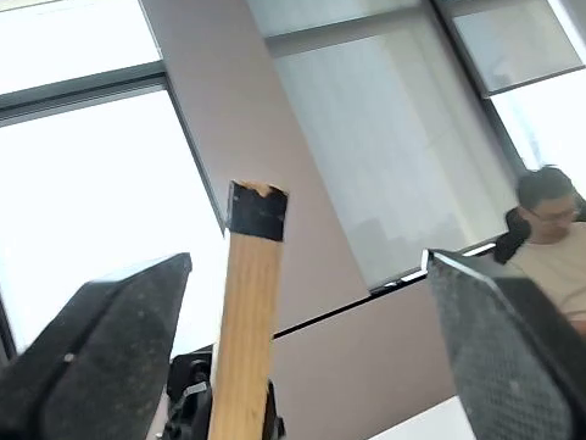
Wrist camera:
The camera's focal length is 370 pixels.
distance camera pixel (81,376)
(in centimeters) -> Approximately 6.2 cm.
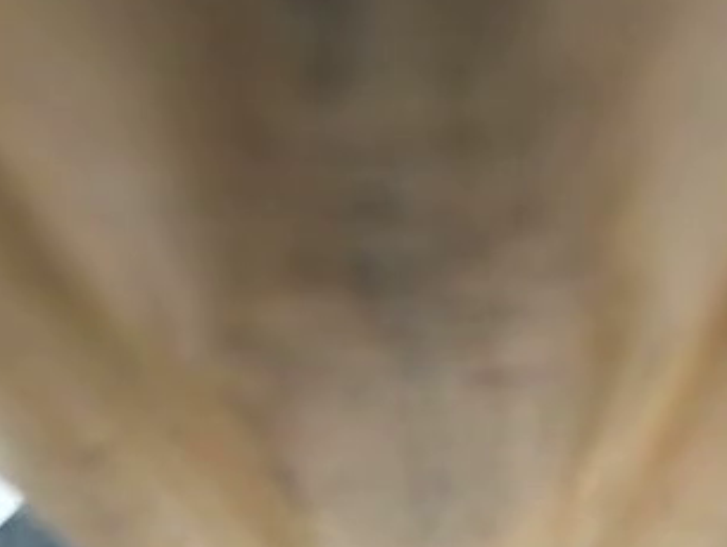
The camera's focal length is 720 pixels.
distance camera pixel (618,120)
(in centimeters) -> Approximately 4.1 cm.
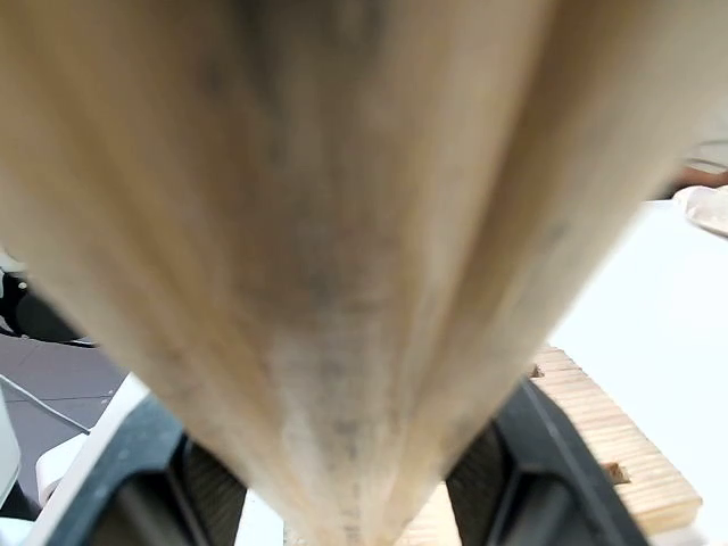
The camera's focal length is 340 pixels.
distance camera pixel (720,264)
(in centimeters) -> Approximately 41.9 cm.
